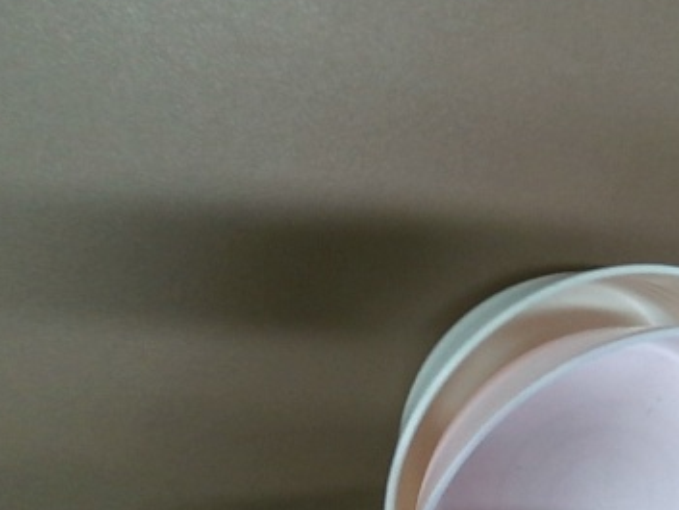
**Question:** Find a white bowl. Give the pixel, then the depth in centimeters.
**Answer:** [497, 330], 19.9cm

**Question:** How far from the camera would you say pixel [358, 357] is?
**Answer:** ~20.6cm

